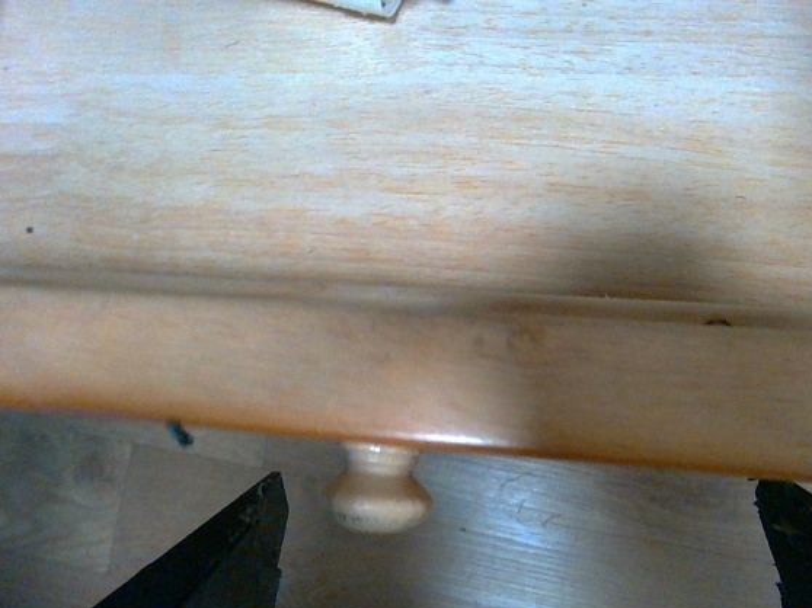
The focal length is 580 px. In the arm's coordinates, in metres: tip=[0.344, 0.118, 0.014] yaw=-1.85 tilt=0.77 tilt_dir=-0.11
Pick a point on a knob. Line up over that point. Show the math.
Knob: pixel (380, 486)
Going straight down, the gripper lands at: (512, 485)
Gap right in the picture ~ -0.027 m
Gap up in the picture ~ -0.001 m
Picture right, in the arm's axes = (cos(yaw), sin(yaw)) = (cos(-1.85), sin(-1.85)) = (-0.276, -0.961)
Picture up, in the arm's axes = (-sin(yaw), cos(yaw)) = (0.961, -0.276)
Move = gap right * picture right + gap up * picture up = -0.027 * (-0.276, -0.961) + (-0.001) * (0.961, -0.276) = (0.006, 0.026) m
Target = tip + move = (0.344, 0.118) + (0.006, 0.026) = (0.350, 0.144) m
Length of the move = sqrt(0.006**2 + 0.026**2) = 0.027 m
Lined up already (within 0.02 m)? 0.027 >= 0.02, so no
